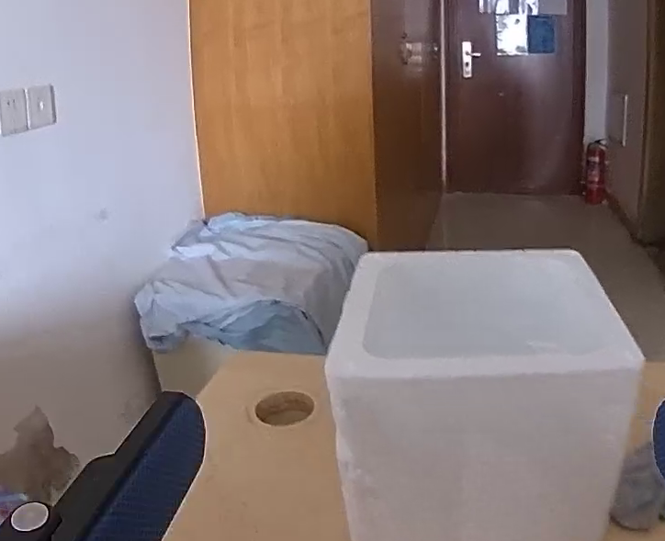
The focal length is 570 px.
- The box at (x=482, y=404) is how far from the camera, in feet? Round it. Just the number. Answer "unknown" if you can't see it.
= 1
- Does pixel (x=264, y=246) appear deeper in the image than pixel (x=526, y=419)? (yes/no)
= yes
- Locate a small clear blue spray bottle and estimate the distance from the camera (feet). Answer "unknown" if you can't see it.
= unknown
